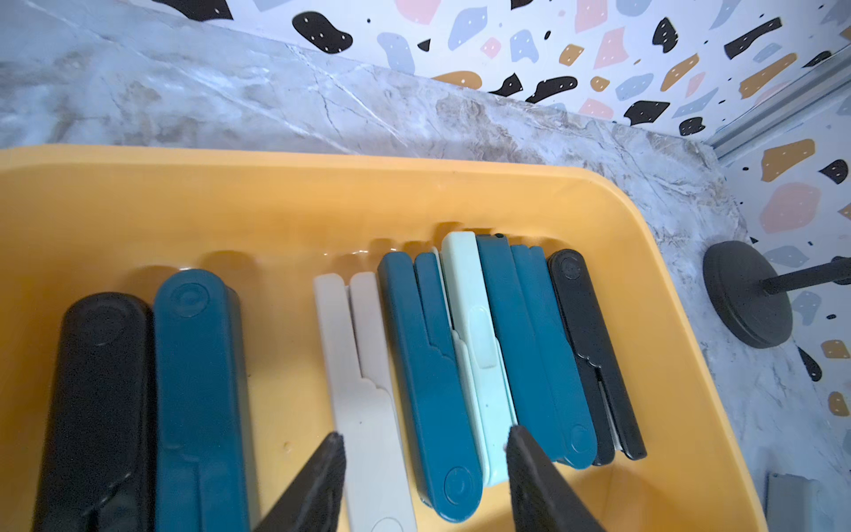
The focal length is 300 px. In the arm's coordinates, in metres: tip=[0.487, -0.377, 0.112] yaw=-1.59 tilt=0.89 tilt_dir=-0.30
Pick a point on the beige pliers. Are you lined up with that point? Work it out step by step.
Beige pliers: at (364, 391)
Spot straight below the gripper: (382, 430)
Offset right in the image: about -0.010 m
Offset up in the image: about 0.017 m
Image right, in the arm's axes = (cos(yaw), sin(yaw)) = (cos(-1.59), sin(-1.59)) = (-0.019, -1.000)
Image up, in the arm's axes = (-sin(yaw), cos(yaw)) = (1.000, -0.019)
Move = offset right * image right + offset up * image up = -0.010 * (-0.019, -1.000) + 0.017 * (1.000, -0.019) = (0.017, 0.010) m
Goal = tip + move = (0.487, -0.377) + (0.017, 0.010) = (0.504, -0.367) m
Distance to move = sqrt(0.017^2 + 0.010^2) = 0.01972 m
Lined up (within 0.02 m)? 0.01972 < 0.02, so yes
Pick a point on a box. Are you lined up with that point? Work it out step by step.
Box: at (276, 158)
Spot straight below the gripper: (382, 430)
Offset right in the image: about -0.061 m
Offset up in the image: about 0.103 m
Image right, in the arm's axes = (cos(yaw), sin(yaw)) = (cos(-1.59), sin(-1.59)) = (-0.019, -1.000)
Image up, in the arm's axes = (-sin(yaw), cos(yaw)) = (1.000, -0.019)
Move = offset right * image right + offset up * image up = -0.061 * (-0.019, -1.000) + 0.103 * (1.000, -0.019) = (0.104, 0.059) m
Goal = tip + move = (0.487, -0.377) + (0.104, 0.059) = (0.591, -0.318) m
Distance to move = sqrt(0.104^2 + 0.059^2) = 0.120 m
Lined up (within 0.02 m)? 0.120 >= 0.02, so no
